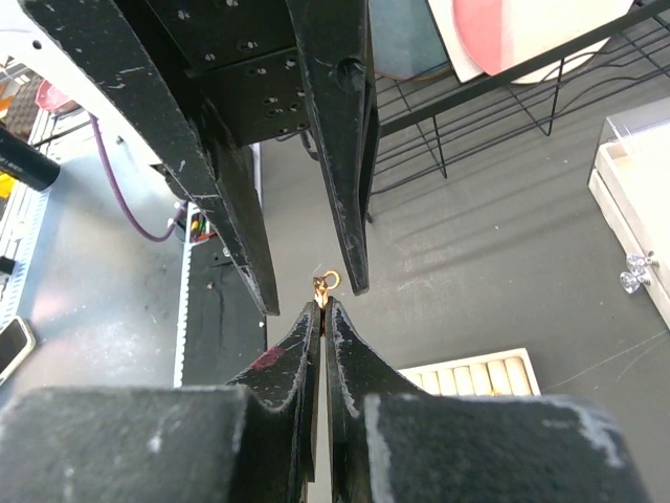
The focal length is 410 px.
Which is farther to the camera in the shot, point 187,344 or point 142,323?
point 142,323

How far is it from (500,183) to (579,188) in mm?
79

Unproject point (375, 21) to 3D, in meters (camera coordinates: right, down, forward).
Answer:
(0.053, -0.308, 0.537)

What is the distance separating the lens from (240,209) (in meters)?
0.148

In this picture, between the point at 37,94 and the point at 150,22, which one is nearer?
the point at 150,22

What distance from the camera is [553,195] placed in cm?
43.7

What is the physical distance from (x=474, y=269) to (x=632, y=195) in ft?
0.503

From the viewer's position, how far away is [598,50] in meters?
0.482

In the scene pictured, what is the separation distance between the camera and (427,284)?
447 mm

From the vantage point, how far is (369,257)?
1.600ft

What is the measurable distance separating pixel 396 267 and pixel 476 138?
0.191 m

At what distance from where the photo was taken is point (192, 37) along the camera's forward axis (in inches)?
4.89

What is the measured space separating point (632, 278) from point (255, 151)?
1.681 ft

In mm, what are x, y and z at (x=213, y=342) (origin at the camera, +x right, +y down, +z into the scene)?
(-152, 109, 512)

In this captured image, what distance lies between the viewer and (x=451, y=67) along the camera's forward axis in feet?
1.799

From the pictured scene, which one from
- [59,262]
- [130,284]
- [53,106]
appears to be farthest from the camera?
[53,106]

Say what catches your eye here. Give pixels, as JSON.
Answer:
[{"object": "tiny gold ring", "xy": [328, 281]}]

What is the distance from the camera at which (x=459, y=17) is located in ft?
1.546
